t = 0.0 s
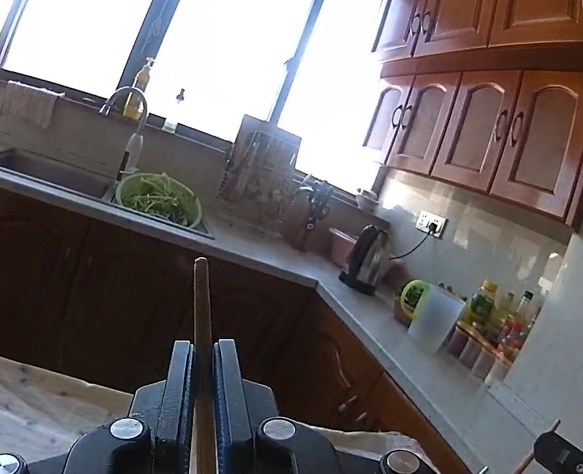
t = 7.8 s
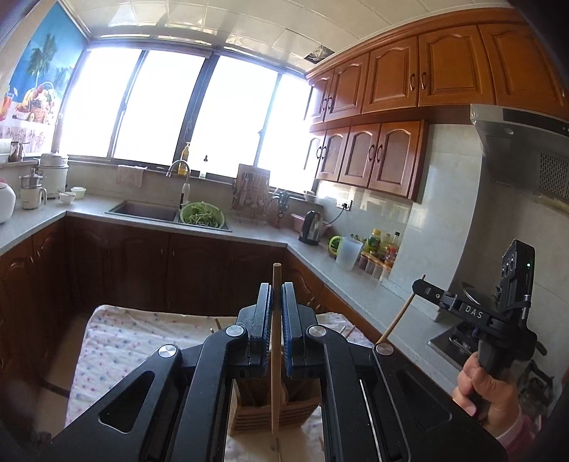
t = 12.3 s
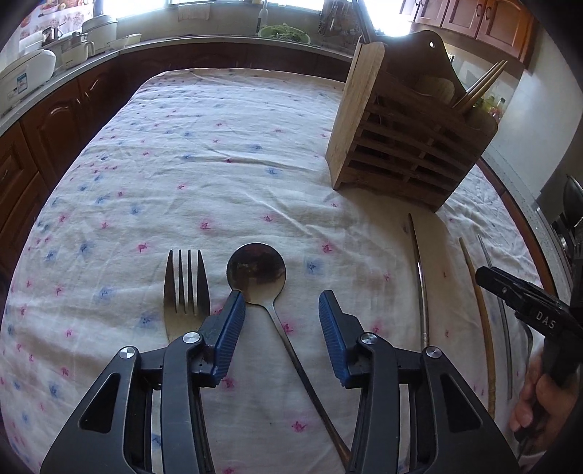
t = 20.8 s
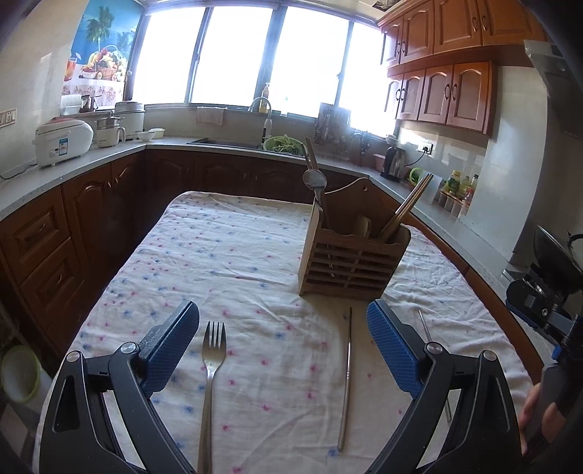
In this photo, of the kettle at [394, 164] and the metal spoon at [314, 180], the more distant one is the kettle.
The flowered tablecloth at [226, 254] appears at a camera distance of 15.6 inches.
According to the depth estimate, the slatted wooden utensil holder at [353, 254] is 12.0 inches from the camera.
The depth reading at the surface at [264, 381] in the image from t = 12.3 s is 3.9 inches.
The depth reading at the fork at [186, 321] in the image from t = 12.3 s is 4.4 inches.
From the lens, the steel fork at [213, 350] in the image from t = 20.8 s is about 9.0 inches away.
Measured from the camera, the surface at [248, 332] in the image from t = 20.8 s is 10.3 inches away.
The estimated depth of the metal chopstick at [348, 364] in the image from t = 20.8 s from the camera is 9.3 inches.
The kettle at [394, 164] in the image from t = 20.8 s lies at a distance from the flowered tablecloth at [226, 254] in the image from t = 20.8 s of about 53.0 inches.
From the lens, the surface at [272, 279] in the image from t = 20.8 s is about 14.4 inches away.
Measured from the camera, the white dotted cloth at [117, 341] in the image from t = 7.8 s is 14.3 inches away.
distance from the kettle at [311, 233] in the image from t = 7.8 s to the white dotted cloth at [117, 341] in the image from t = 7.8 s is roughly 51.4 inches
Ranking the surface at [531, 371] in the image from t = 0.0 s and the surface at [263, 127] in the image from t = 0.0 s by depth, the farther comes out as the surface at [263, 127] in the image from t = 0.0 s.
